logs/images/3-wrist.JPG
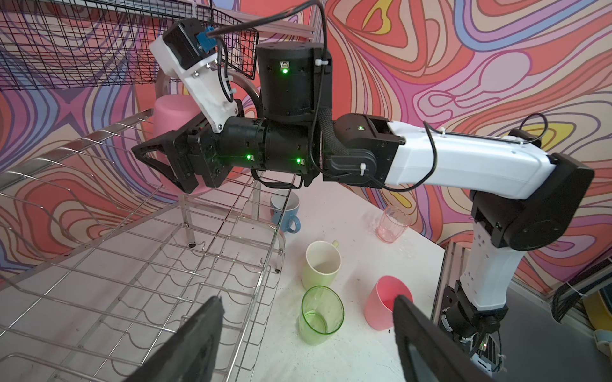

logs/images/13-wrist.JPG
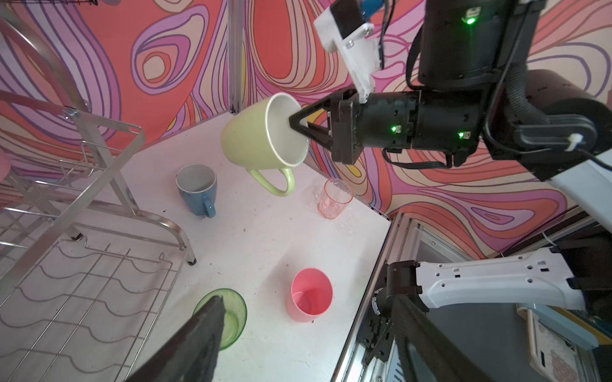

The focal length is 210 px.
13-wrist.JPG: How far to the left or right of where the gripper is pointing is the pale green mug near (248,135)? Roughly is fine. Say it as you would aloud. Left seven centimetres.
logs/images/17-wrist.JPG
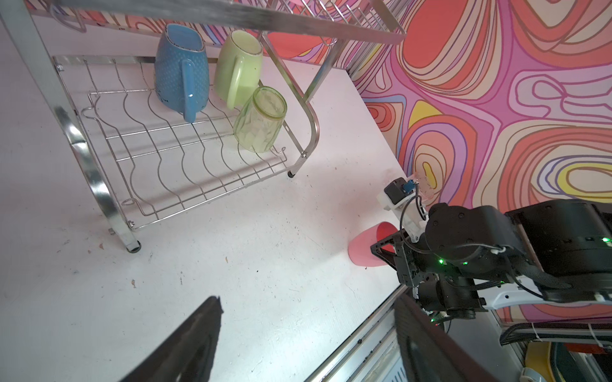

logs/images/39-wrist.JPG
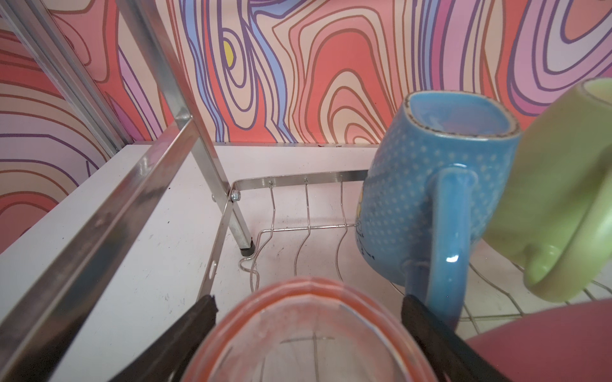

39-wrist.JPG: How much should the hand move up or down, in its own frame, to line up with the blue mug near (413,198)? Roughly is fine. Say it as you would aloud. Up three centimetres.
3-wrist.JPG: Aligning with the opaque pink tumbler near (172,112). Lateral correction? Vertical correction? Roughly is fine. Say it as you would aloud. Left fifteen centimetres, up five centimetres.
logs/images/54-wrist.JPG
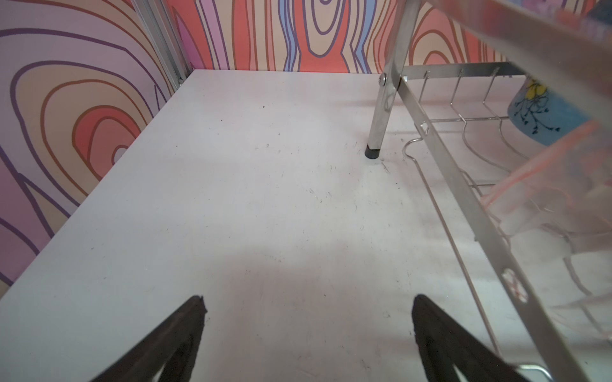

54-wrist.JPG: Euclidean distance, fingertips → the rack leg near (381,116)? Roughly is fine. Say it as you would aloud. Eighteen centimetres.
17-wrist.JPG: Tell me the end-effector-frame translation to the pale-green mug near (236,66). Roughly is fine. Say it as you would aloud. Left twelve centimetres, up ten centimetres, forward thirty-five centimetres.
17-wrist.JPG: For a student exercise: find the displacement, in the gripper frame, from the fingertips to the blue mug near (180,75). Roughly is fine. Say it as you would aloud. Left eighteen centimetres, up nine centimetres, forward twenty-nine centimetres.
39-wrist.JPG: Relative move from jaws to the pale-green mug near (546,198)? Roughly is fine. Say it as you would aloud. Right fifteen centimetres, up two centimetres, forward five centimetres.
